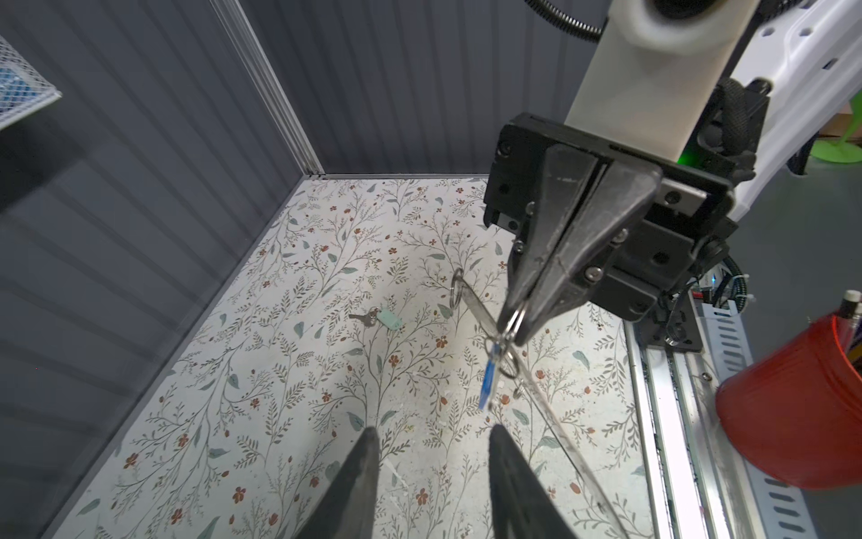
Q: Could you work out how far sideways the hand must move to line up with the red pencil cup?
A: Right: 0.312 meters.
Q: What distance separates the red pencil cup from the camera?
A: 0.262 meters.
